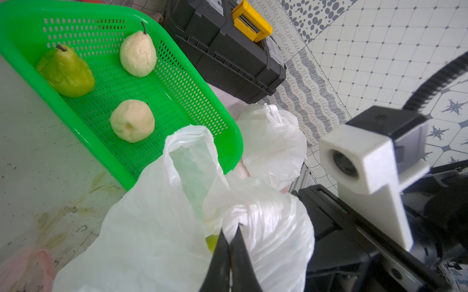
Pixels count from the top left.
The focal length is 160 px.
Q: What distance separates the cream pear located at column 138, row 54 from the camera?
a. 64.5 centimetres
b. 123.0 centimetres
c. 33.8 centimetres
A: c. 33.8 centimetres
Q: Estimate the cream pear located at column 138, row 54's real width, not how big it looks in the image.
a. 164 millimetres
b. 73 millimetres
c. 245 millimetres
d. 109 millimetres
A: b. 73 millimetres
